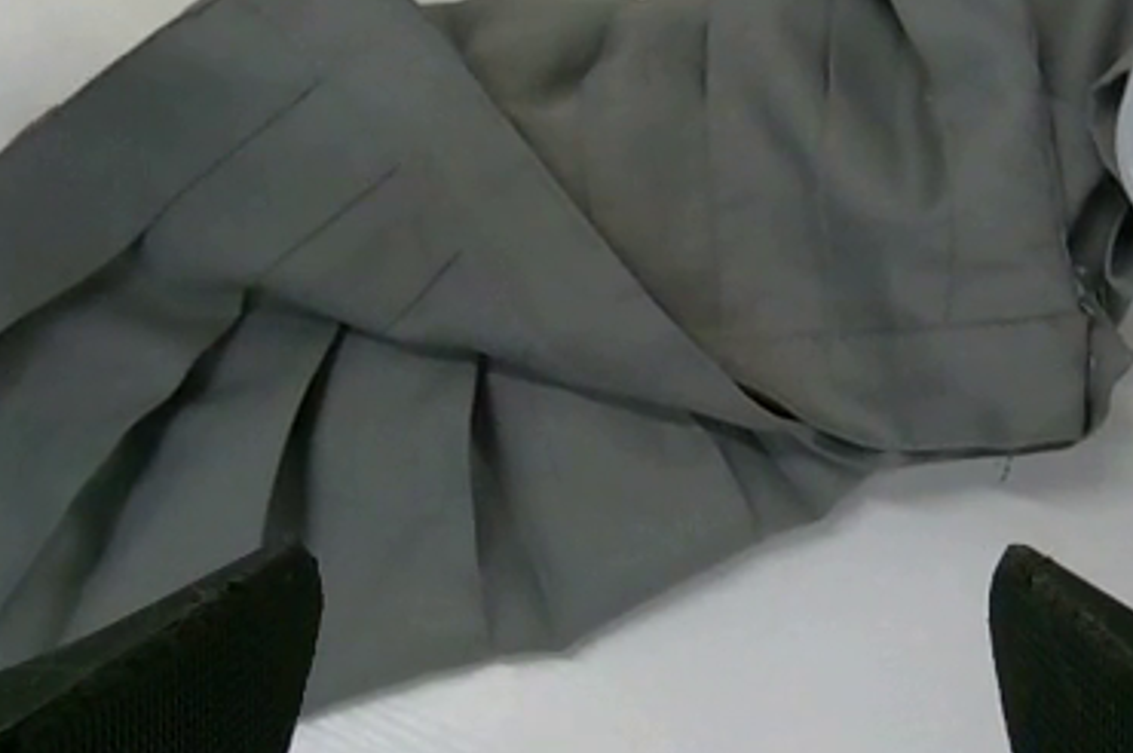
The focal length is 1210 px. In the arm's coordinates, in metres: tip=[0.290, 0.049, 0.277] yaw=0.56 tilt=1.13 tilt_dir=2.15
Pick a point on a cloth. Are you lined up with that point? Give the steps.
Cloth: at (525, 301)
Going straight down, the gripper lands at: (704, 674)
Error right in the picture ≈ -0.056 m
Error up in the picture ≈ 0.112 m
Picture right, in the arm's axes = (cos(yaw), sin(yaw)) = (cos(0.56), sin(0.56)) = (0.847, 0.531)
Picture up, in the arm's axes = (-sin(yaw), cos(yaw)) = (-0.531, 0.847)
Move = error right × picture right + error up × picture up = -0.056 × (0.847, 0.531) + 0.112 × (-0.531, 0.847) = (-0.107, 0.065) m
Target = tip + move = (0.290, 0.049) + (-0.107, 0.065) = (0.183, 0.114) m
Length of the move = √((-0.107)² + 0.065²) = 0.125 m
Lined up (within 0.02 m)? 0.125 ≥ 0.02, so no
